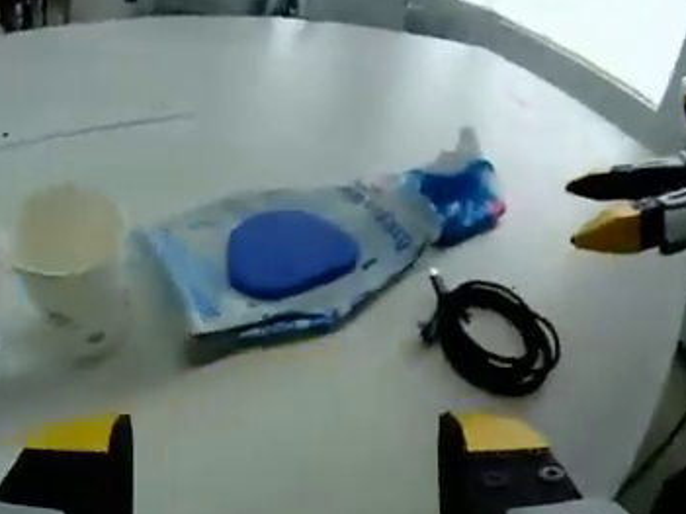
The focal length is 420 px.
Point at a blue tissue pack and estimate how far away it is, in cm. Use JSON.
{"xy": [466, 196], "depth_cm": 38.2}
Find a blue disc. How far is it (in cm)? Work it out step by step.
Position in the image: (286, 260)
Edges: (227, 255), (358, 255)
Span in the image = 358 - 227 = 131 px
True span: about 9.5 cm
Distance = focal length * true span / span in the image = 420 * 9.5 / 131 = 30.5 cm
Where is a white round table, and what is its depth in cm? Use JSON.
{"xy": [286, 507], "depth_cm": 17.3}
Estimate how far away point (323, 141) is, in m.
0.440
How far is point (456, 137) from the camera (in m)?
0.509
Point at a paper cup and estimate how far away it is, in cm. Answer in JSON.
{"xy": [71, 255], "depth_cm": 19.9}
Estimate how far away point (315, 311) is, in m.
0.267
